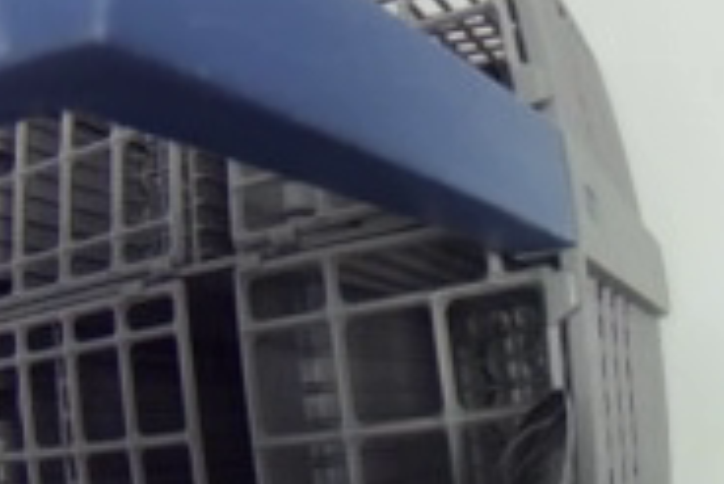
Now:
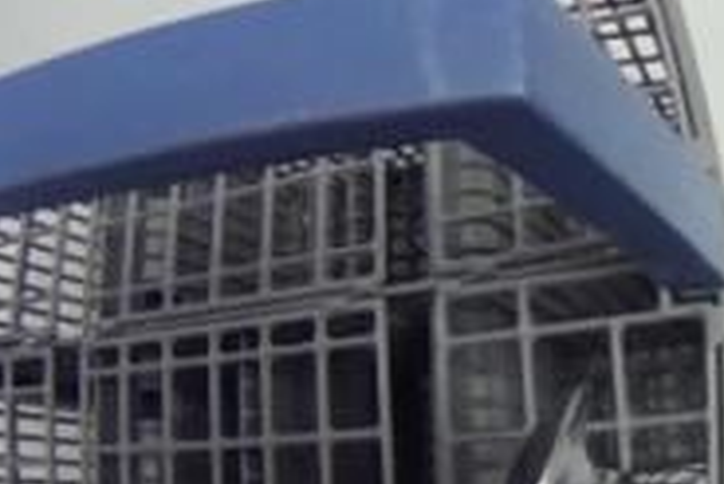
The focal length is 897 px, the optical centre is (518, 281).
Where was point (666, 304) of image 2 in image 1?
[496, 271]
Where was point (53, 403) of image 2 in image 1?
out of view
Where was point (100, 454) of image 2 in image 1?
out of view
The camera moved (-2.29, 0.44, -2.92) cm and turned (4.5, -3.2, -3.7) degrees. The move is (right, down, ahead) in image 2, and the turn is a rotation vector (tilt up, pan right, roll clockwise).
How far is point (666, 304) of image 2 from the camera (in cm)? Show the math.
Same point in image 1: (496, 271)
Lens distortion: small
With the camera's turn undone = (496, 271) rotated by (-4.5, 3.2, 3.7) degrees = (545, 342)
Disparity in x = 545 - 666 = -121 px
Pixels from centre = 545 - 518 = 27 px
Depth = (focal length × move right - pixels from centre × move ahead) / disparity = (897 × (-2.29) - 27 × (-2.92)) / (-121) = (-2054.13 - (-78.84)) / (-121) = -1975.29 / (-121) = 16.3 cm
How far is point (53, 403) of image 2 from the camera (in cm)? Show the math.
Same point in image 1: out of view, so can't triangulate
Depth ≈ 20.9 cm
